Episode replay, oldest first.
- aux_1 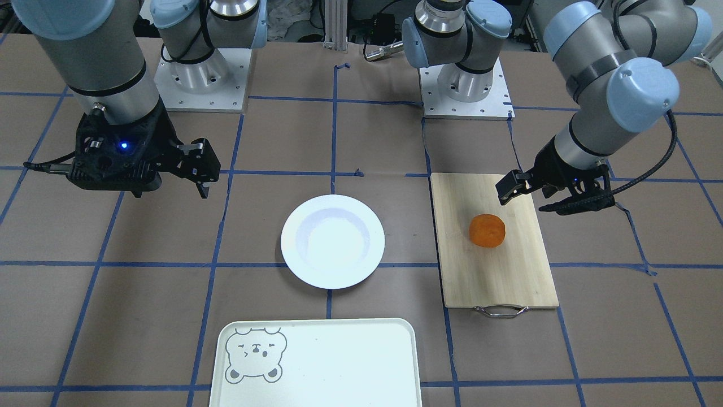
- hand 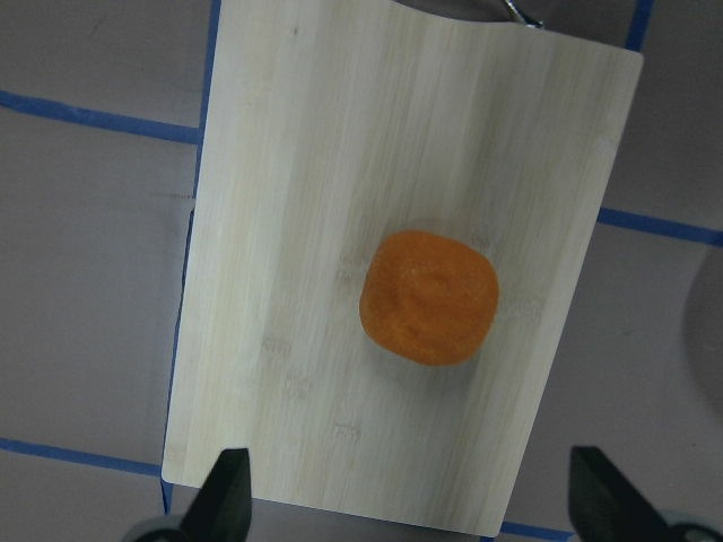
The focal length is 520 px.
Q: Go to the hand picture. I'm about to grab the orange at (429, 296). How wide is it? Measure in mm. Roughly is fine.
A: 69 mm.
